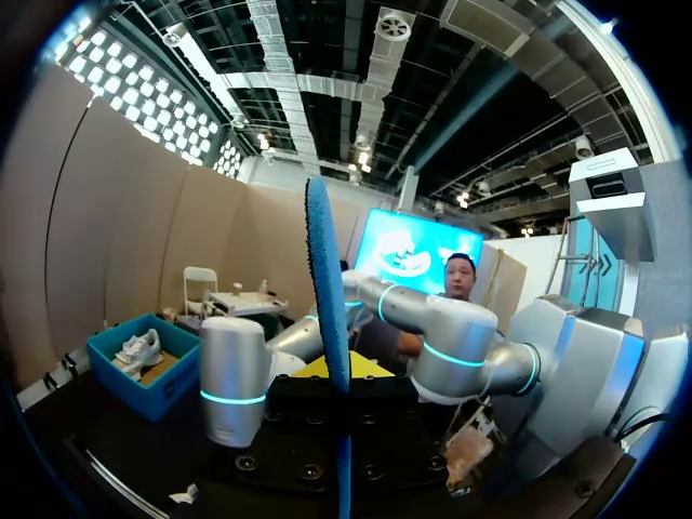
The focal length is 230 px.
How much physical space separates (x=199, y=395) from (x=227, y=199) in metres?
2.45

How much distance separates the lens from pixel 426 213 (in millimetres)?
7536

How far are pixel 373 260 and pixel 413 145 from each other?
5025mm

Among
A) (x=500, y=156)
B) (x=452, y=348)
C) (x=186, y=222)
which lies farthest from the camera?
(x=500, y=156)

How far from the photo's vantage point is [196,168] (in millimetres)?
1946

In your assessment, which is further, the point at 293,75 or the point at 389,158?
the point at 389,158

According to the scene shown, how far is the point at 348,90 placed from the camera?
343.8 cm

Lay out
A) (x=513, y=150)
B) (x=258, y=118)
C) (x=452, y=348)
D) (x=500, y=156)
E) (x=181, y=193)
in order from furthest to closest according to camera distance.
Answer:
1. (x=258, y=118)
2. (x=500, y=156)
3. (x=513, y=150)
4. (x=181, y=193)
5. (x=452, y=348)

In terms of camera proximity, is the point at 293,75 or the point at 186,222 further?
the point at 293,75

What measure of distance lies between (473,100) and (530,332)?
14.094 ft

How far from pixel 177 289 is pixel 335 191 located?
6.52m

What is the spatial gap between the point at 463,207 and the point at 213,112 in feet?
28.12

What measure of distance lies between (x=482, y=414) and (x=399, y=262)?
59.45 inches

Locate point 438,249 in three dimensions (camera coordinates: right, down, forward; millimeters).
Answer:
(781, -128, 1783)

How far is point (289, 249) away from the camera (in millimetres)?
2445

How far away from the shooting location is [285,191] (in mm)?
2491

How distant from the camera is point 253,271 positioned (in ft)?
8.19

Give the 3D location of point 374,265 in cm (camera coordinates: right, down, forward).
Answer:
(26.9, 0.7, 201.1)

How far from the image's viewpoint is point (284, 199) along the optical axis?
2487mm

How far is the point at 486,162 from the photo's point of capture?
4.51m

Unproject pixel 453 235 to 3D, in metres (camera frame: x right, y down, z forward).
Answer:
(0.901, -0.243, 1.725)

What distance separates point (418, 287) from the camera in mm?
1852

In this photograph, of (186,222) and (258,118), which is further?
(258,118)
